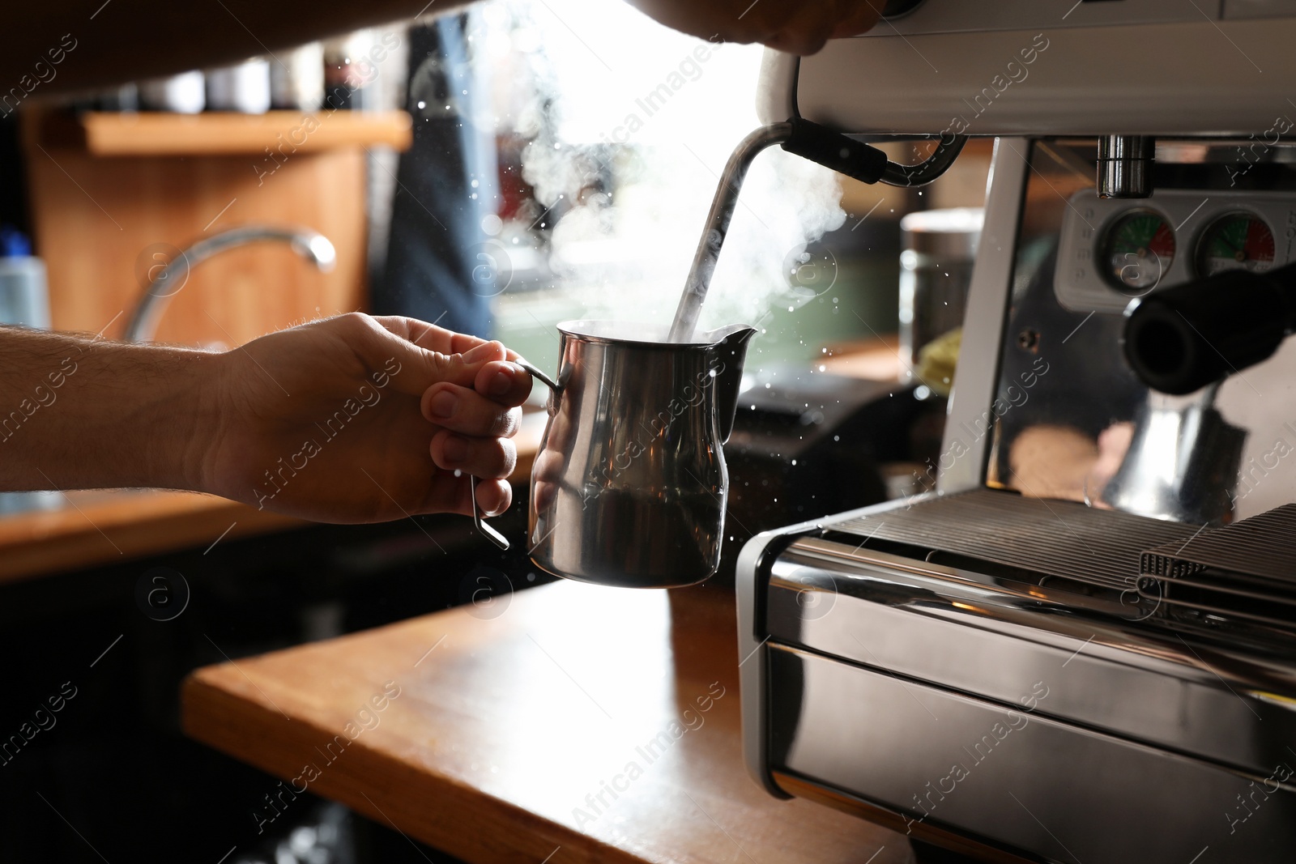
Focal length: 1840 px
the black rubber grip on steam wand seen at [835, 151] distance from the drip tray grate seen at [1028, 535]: 0.23 metres
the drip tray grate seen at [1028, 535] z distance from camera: 1.00 metres
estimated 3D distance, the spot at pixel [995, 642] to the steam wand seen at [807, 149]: 0.28 metres
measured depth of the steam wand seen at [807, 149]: 0.99 metres
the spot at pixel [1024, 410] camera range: 1.12 metres
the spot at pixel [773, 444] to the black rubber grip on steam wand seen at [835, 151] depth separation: 0.29 metres
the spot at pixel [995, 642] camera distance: 0.91 metres
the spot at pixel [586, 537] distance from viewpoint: 0.96 metres
